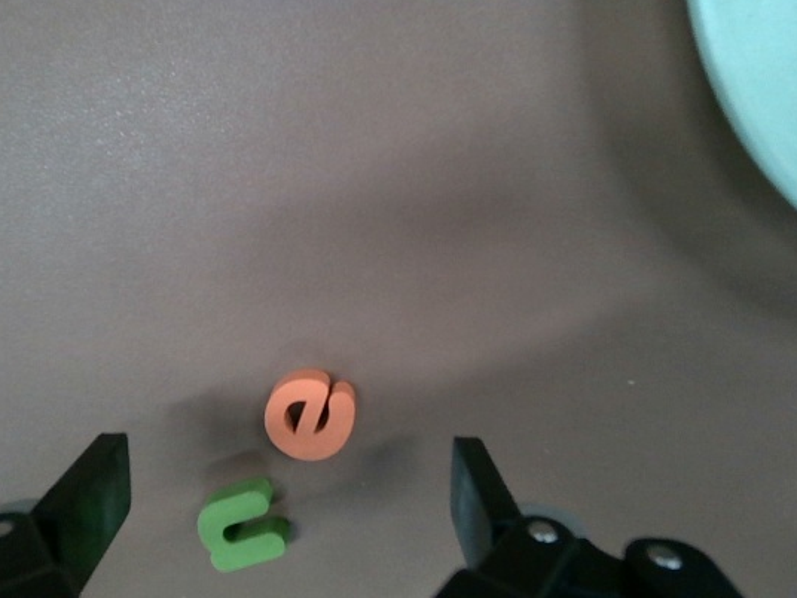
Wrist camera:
[INFO] depth of the green plate at (754,33): 5.6 inches
[INFO] finger alignment to the green plate at (754,33): right by 4.5 inches and up by 4.5 inches
